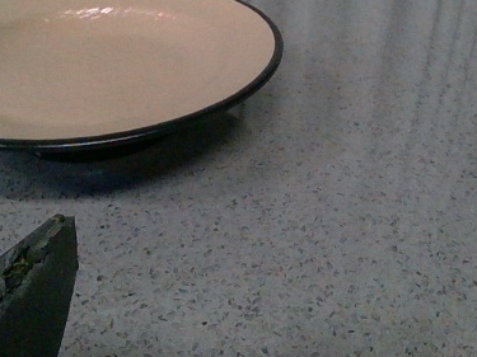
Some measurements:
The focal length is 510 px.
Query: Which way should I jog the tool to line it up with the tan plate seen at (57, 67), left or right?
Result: left
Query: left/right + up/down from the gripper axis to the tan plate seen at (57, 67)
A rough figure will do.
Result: left: 12 centimeters, down: 6 centimeters
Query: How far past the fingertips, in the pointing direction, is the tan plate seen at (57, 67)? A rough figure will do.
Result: 22 centimeters
